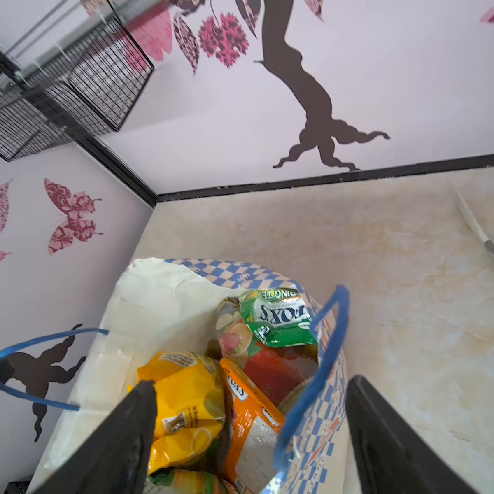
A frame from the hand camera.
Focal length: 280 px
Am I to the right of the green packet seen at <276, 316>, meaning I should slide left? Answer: no
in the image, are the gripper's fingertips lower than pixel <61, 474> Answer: no
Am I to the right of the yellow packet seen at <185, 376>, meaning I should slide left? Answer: yes
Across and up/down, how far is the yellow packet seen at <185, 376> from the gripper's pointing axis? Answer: left by 7.5 centimeters, then down by 18.0 centimeters
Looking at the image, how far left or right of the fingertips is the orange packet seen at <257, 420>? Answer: right by 0.5 centimeters
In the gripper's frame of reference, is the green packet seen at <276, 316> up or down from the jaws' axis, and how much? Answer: down by 16.0 centimeters
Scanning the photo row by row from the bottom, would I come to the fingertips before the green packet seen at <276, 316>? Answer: yes
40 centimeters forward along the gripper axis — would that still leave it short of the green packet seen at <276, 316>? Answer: no
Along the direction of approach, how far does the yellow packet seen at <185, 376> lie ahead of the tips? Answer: approximately 14.9 centimeters
